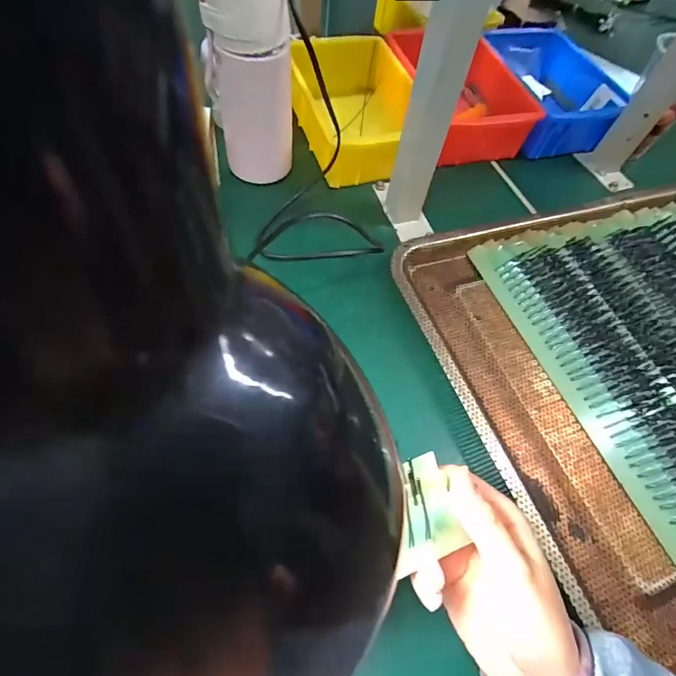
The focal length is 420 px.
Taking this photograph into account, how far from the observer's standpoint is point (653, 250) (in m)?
0.441

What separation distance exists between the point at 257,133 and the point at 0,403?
0.432 m

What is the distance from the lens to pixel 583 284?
39.6cm

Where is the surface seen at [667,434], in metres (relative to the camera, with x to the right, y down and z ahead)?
(0.254, 0.074, 0.327)

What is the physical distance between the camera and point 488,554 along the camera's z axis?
0.205 metres

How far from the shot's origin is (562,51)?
57.2 centimetres

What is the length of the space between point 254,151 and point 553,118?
0.346m

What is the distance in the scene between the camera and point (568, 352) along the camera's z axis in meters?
0.368

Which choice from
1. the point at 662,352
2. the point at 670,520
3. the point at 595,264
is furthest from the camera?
the point at 595,264

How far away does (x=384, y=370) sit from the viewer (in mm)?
372

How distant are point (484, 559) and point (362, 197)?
0.375 m

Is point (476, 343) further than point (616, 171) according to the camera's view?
No

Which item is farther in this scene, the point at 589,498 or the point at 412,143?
the point at 412,143

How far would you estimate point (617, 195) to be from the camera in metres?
0.510

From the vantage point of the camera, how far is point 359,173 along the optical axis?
1.531ft

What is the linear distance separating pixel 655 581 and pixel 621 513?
0.145ft

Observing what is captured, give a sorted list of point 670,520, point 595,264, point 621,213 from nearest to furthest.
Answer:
1. point 670,520
2. point 595,264
3. point 621,213

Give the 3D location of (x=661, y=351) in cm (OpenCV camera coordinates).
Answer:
(28.0, 1.2, 36.7)

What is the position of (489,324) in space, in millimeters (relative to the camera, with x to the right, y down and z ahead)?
(141, -12, 392)

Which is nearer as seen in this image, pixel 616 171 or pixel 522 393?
pixel 522 393

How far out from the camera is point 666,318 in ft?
1.278

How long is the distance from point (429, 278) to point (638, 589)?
287 millimetres

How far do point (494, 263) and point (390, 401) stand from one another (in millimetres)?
177
